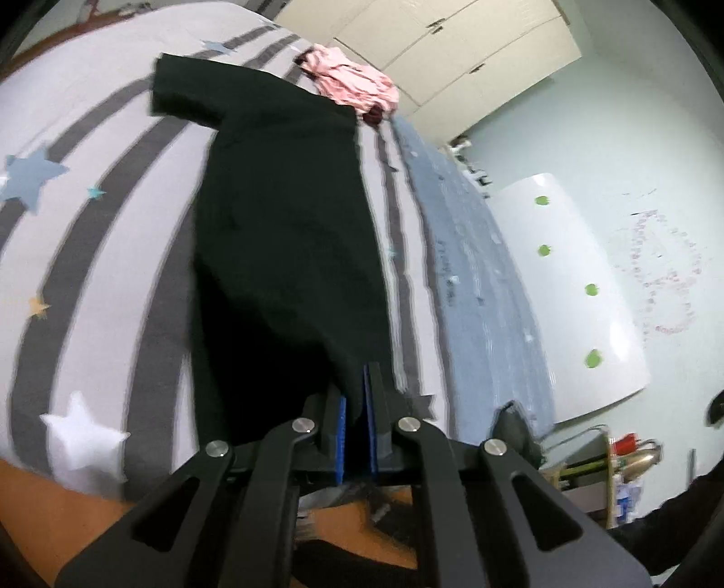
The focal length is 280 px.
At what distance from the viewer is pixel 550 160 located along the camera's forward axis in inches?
57.86

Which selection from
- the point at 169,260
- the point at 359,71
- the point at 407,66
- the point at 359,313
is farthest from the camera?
the point at 407,66

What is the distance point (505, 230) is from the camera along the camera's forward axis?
1.55m

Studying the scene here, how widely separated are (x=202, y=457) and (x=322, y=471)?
3.5 centimetres

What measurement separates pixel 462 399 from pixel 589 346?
1073mm

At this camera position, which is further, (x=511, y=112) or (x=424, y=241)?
(x=511, y=112)

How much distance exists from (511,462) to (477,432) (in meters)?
0.45

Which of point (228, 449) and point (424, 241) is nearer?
point (228, 449)

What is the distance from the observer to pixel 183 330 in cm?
18.5

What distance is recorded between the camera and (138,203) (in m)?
0.19

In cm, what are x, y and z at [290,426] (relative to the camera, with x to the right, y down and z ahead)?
(-2.3, 4.2, 8.0)

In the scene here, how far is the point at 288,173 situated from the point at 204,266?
0.17 m

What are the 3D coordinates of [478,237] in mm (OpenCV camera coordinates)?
(434, -211, 972)

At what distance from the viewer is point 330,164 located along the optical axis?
15.86 inches

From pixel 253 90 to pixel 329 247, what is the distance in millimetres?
320

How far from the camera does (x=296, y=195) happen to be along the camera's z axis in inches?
12.40

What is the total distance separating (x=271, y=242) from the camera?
0.26 metres

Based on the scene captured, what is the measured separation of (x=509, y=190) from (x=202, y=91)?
1850 mm

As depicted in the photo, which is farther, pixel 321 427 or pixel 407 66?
pixel 407 66

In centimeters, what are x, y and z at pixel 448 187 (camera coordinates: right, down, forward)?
(33.7, -41.0, 99.6)

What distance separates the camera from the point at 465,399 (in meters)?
0.44

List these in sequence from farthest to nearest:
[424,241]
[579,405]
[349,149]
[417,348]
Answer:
[579,405] → [424,241] → [349,149] → [417,348]

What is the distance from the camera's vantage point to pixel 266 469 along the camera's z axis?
0.06 meters
